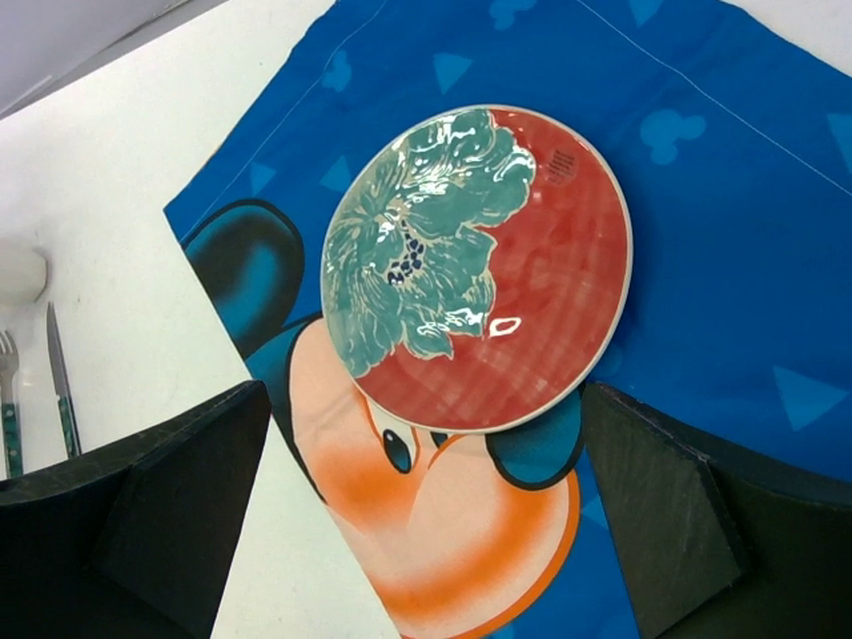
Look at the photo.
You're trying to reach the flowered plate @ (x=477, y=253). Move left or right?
Right
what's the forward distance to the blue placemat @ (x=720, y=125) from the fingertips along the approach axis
Approx. 201 millimeters
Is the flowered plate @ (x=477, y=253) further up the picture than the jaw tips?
Yes
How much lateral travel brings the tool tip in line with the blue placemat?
Right: 172 millimeters
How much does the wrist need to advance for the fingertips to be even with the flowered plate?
Approx. 181 millimeters
